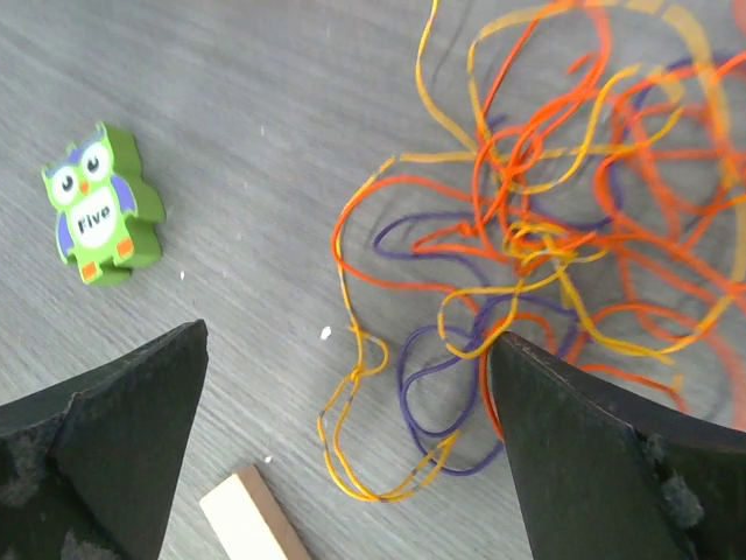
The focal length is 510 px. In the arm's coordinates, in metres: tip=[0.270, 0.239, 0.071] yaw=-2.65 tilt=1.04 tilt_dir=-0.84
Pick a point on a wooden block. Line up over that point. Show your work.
Wooden block: pixel (241, 510)
Spot straight below the gripper: (400, 338)
Gap right in the picture ≈ -0.066 m
Gap up in the picture ≈ -0.071 m
Picture right, in the arm's axes = (cos(yaw), sin(yaw)) = (cos(-2.65), sin(-2.65)) = (-0.882, -0.472)
Picture up, in the arm's axes = (-sin(yaw), cos(yaw)) = (0.472, -0.882)
Move = gap right × picture right + gap up × picture up = -0.066 × (-0.882, -0.472) + (-0.071) × (0.472, -0.882) = (0.025, 0.094) m
Target = tip + move = (0.270, 0.239) + (0.025, 0.094) = (0.295, 0.333) m
Length of the move = √(0.025² + 0.094²) = 0.097 m
Lined up already (within 0.02 m)? 0.097 ≥ 0.02, so no
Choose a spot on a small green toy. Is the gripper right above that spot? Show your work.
Small green toy: pixel (104, 201)
Spot straight below the gripper: (400, 338)
Gap right in the picture ≈ -0.140 m
Gap up in the picture ≈ 0.065 m
Picture right, in the arm's axes = (cos(yaw), sin(yaw)) = (cos(-2.65), sin(-2.65)) = (-0.882, -0.472)
Picture up, in the arm's axes = (-sin(yaw), cos(yaw)) = (0.472, -0.882)
Move = gap right × picture right + gap up × picture up = -0.140 × (-0.882, -0.472) + 0.065 × (0.472, -0.882) = (0.154, 0.009) m
Target = tip + move = (0.270, 0.239) + (0.154, 0.009) = (0.424, 0.248) m
Length of the move = √(0.154² + 0.009²) = 0.154 m
Lined up (within 0.02 m)? 0.154 ≥ 0.02, so no
